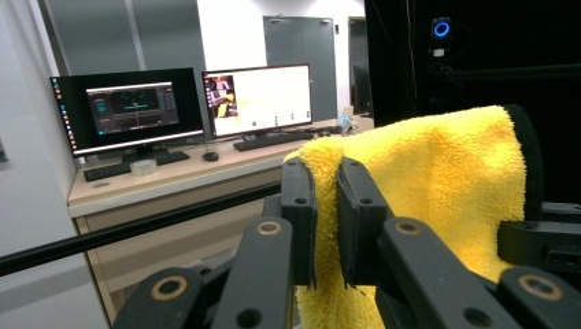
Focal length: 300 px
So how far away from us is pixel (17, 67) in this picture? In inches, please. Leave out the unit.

35.0

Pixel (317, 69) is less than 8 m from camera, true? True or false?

true

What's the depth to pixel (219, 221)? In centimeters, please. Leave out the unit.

136.1

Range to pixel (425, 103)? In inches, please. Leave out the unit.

53.3

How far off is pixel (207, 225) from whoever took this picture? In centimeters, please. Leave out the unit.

133.6

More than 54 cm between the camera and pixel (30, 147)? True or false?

true

